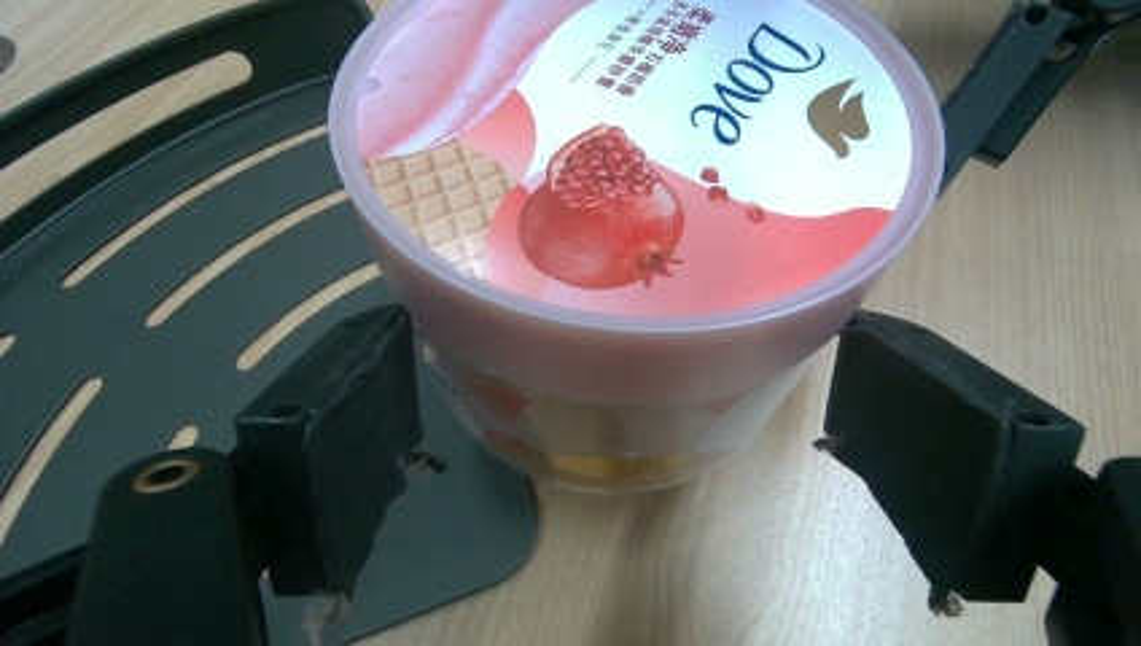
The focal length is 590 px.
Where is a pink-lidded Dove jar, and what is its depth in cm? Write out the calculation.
Location: (644, 168)
Opposite edges: (375, 246), (902, 246)
Span in the image = 902 - 375 = 527 px
Real span: about 6.5 cm
Distance from the camera = focal length * real span / span in the image = 590 * 6.5 / 527 = 7.3 cm
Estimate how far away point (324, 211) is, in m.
0.216
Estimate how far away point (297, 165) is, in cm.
22.9
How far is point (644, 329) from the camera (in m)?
0.065
